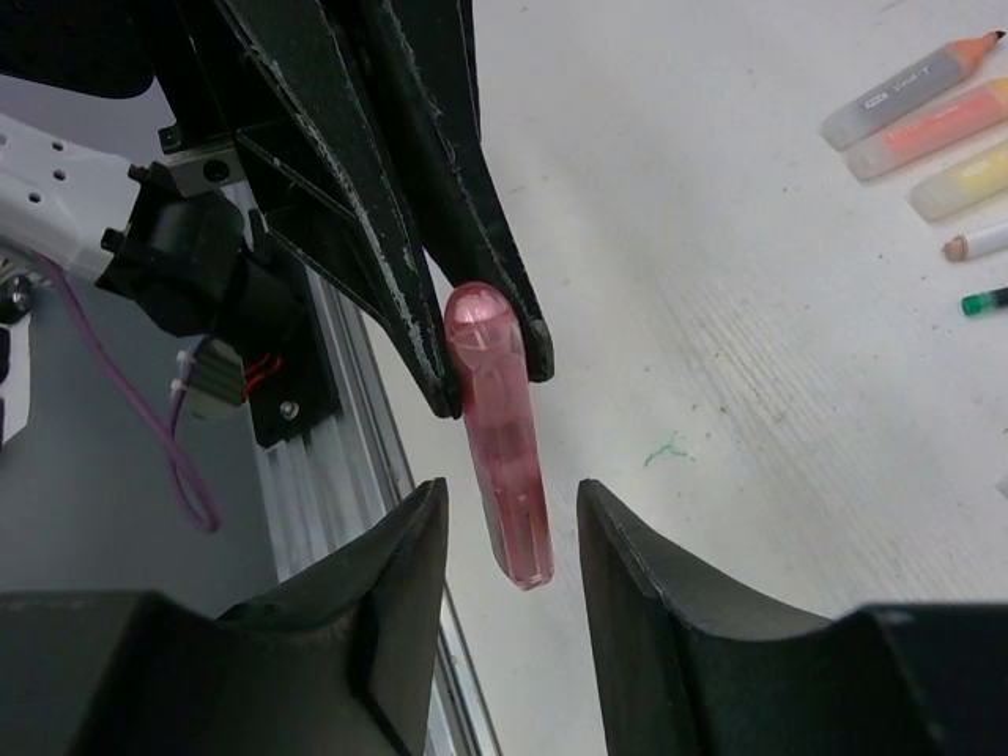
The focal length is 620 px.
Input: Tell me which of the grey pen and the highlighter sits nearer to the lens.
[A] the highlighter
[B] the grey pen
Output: [A]
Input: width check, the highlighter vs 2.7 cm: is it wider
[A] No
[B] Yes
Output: [A]
